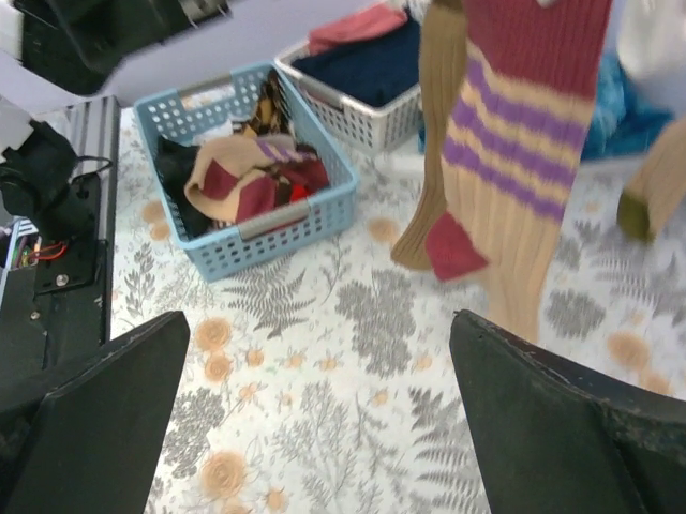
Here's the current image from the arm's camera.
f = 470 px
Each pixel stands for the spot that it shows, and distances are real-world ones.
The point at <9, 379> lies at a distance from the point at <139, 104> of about 15.0 inches.
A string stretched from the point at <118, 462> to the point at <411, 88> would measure 23.6 inches.
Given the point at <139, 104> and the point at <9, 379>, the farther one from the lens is the point at <139, 104>.
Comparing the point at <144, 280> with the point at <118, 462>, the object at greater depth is the point at <144, 280>.
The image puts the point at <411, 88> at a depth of 24.3 inches.
